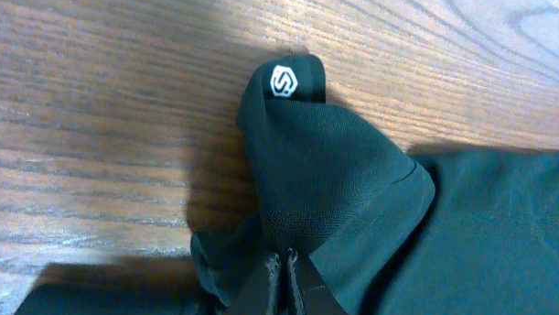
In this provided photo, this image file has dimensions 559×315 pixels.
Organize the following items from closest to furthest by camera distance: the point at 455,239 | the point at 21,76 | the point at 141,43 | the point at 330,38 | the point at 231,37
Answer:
1. the point at 21,76
2. the point at 141,43
3. the point at 231,37
4. the point at 330,38
5. the point at 455,239

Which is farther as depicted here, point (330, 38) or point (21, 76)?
point (330, 38)

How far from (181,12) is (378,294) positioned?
0.223 metres

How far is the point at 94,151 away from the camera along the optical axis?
14.6cm

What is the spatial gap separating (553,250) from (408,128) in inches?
8.40

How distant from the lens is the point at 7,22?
13.6cm

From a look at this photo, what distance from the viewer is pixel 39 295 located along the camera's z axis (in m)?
0.132

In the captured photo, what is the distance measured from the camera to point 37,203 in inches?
5.36

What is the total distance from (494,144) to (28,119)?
35.2 cm

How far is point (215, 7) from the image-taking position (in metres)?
0.176

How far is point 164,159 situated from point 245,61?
7.6 centimetres

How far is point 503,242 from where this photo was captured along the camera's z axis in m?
0.263

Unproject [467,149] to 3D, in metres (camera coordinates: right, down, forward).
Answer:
(0.169, -0.007, 0.262)

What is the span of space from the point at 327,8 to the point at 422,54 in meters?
0.096

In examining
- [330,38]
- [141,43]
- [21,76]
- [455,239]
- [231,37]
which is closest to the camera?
[21,76]

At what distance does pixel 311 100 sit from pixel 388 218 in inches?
3.76

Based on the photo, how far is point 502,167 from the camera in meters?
0.272

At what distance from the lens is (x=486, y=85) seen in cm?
28.0

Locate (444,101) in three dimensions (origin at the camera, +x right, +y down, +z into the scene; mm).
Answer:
(143, -49, 254)

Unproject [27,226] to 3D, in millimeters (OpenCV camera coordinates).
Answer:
(-113, 31, 134)

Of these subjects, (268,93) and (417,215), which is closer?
(268,93)

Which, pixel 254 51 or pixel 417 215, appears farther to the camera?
pixel 417 215

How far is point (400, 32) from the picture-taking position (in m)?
0.238
